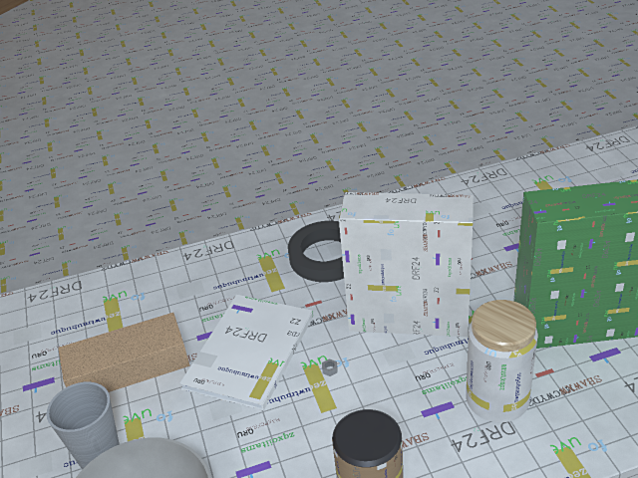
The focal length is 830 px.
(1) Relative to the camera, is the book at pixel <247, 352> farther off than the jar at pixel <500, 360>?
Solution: yes
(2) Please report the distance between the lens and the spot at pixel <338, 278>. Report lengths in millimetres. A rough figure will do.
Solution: ~1217 millimeters
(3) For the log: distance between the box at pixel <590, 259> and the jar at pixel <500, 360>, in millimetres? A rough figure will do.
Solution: ~179 millimeters
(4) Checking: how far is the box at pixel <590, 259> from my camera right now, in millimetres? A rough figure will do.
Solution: ~988 millimeters
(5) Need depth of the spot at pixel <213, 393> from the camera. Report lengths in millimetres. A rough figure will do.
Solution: ~1067 millimeters
